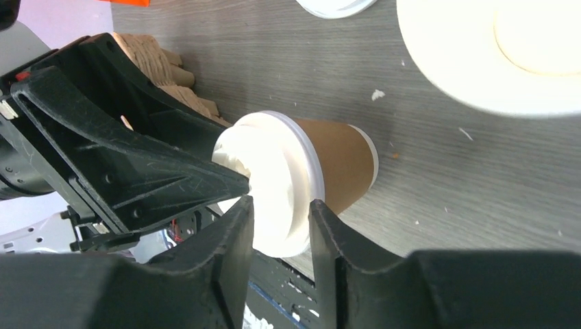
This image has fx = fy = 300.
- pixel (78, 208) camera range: 175 mm
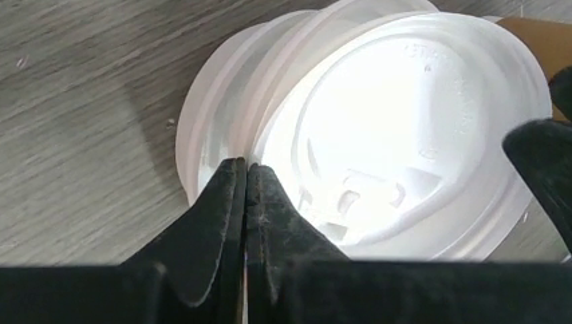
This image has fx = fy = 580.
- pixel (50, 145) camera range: 167 mm
